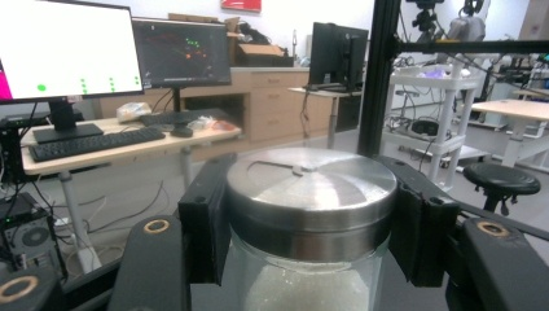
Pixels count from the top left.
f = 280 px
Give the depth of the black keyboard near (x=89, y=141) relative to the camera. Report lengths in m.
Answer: Approx. 1.04 m.
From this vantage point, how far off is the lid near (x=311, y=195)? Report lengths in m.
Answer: Approx. 0.08 m.
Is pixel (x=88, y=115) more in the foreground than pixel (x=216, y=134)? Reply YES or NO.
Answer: NO.
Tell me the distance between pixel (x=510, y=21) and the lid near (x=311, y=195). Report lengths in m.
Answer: Approx. 6.59 m.
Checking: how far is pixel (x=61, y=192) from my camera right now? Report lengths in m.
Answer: Approx. 2.03 m.
